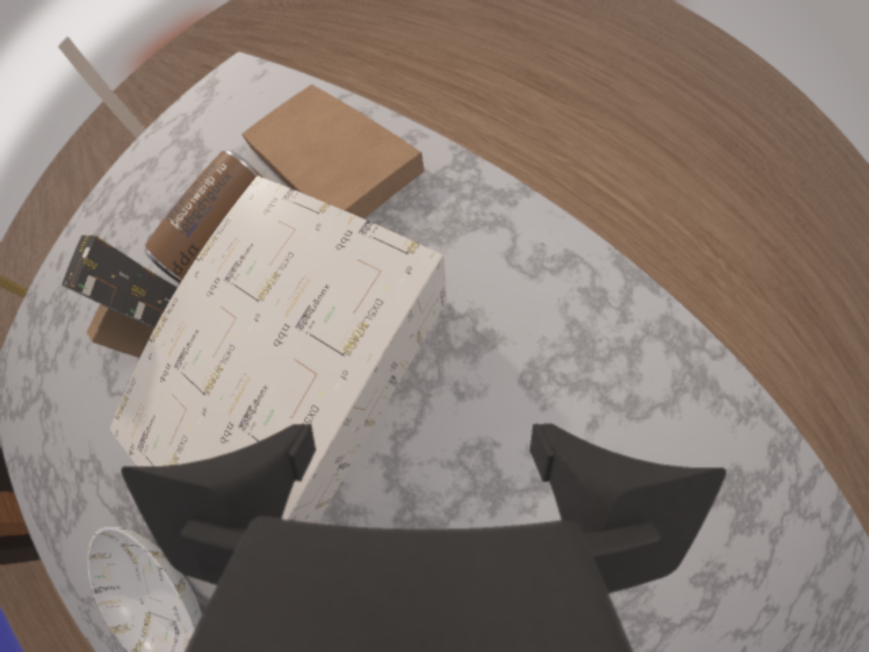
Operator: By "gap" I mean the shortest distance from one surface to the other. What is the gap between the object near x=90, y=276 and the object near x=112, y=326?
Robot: 1 cm
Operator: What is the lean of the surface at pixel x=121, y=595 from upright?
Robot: 42°
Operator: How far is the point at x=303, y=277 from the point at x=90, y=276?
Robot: 17 cm
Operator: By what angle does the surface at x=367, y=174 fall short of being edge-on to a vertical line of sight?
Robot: 90°
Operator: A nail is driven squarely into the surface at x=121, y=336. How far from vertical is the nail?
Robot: 90°
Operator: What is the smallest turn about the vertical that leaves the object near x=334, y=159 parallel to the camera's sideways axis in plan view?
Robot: 46°
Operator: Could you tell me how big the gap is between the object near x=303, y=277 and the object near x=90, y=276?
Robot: 4 cm
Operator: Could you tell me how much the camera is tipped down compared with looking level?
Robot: 73°
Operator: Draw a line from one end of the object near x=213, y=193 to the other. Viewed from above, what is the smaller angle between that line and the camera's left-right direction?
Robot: 56°
